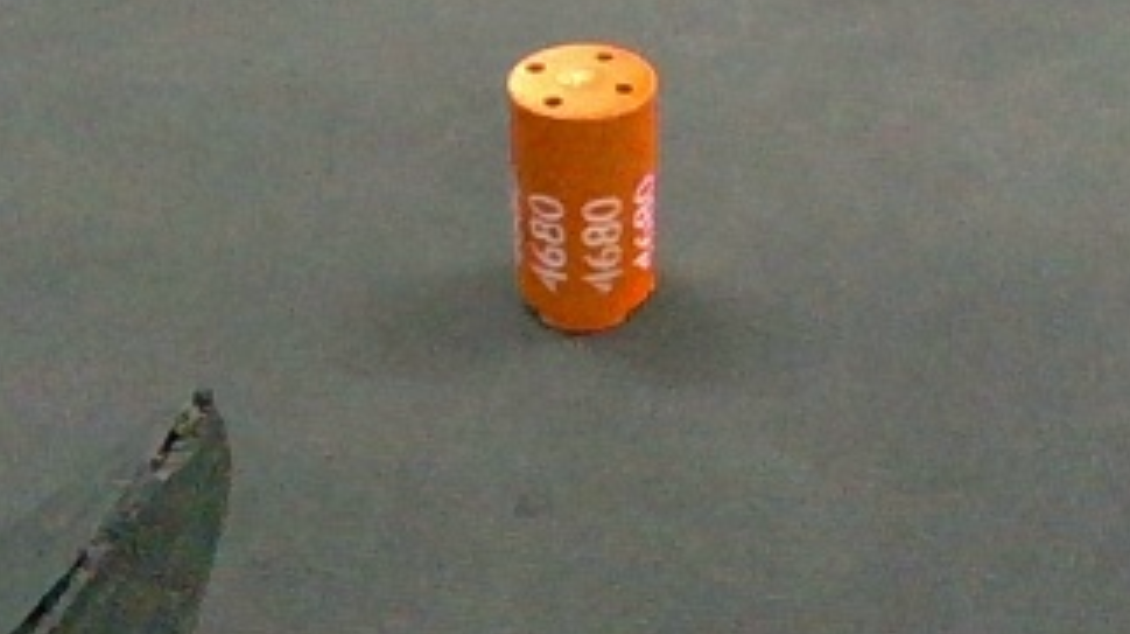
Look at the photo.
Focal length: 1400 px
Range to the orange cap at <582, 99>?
398 mm
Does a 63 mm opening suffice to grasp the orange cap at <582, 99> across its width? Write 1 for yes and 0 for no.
1
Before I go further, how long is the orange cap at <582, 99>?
88 mm
